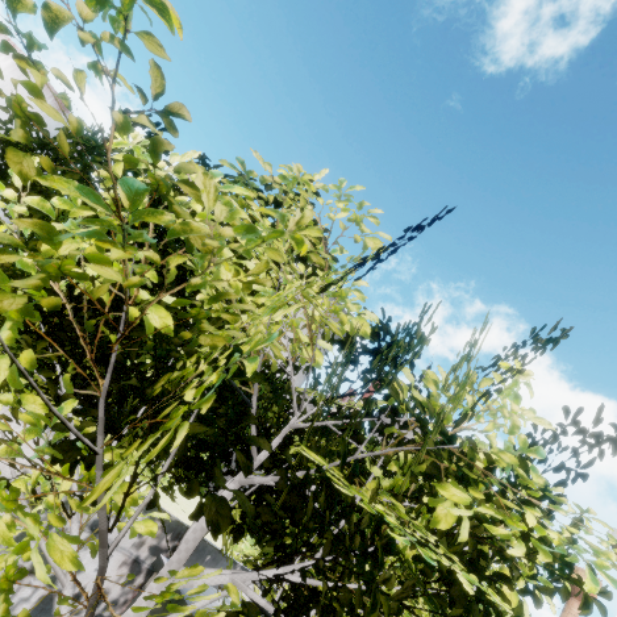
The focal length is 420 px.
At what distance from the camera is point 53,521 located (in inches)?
80.6

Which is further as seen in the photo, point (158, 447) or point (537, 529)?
point (537, 529)

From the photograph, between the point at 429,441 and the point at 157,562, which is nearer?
the point at 429,441

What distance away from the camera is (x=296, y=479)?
3673mm

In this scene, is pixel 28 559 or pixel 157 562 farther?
pixel 157 562

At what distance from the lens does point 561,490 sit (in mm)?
2759

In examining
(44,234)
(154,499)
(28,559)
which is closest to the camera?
(44,234)

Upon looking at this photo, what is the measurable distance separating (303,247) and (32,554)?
179cm

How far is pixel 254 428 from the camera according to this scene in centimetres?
428

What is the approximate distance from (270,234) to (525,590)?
3.05 meters

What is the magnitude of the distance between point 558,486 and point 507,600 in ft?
2.97

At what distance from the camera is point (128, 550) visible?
25.2 ft

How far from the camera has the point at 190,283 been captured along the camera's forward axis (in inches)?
72.7

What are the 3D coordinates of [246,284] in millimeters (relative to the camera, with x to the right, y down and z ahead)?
(-281, -101, 1934)

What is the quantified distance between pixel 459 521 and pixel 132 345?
113 inches

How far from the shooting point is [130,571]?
304 inches

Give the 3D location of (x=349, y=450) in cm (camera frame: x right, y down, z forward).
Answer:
(151, 528, 1523)

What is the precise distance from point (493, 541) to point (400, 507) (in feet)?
2.42

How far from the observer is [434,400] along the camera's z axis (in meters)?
3.47

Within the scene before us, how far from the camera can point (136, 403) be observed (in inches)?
161

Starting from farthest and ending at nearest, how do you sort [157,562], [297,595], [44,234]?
1. [157,562]
2. [297,595]
3. [44,234]

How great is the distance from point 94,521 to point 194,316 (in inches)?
285

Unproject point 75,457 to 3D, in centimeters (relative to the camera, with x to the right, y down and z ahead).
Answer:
(-159, 103, 285)
